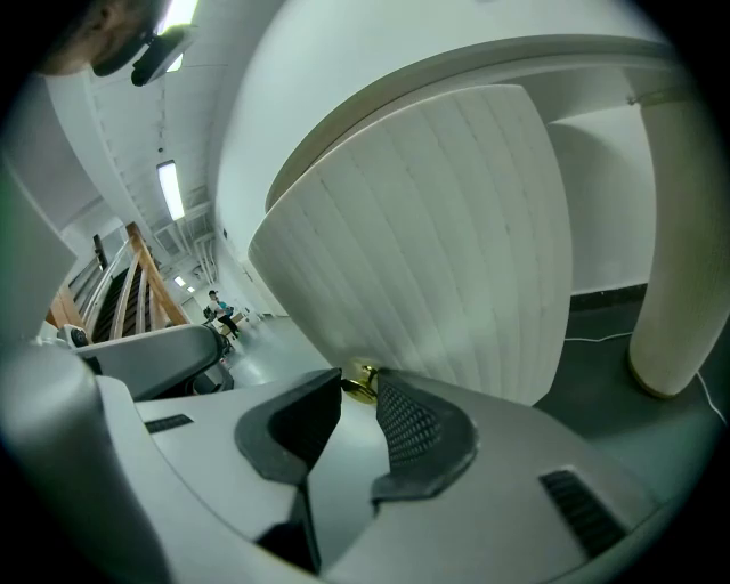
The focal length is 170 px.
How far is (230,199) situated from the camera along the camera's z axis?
1.674m

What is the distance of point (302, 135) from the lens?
2.459 ft

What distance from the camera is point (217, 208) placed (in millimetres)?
2105

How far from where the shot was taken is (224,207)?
6.305 feet

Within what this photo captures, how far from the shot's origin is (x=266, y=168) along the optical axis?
3.460 feet

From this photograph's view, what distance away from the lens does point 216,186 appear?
5.665 ft

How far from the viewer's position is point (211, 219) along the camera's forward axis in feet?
8.538

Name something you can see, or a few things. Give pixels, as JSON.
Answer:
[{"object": "thick white table leg", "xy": [680, 228]}, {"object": "small gold knob", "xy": [361, 376]}]

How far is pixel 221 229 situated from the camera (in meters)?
2.495
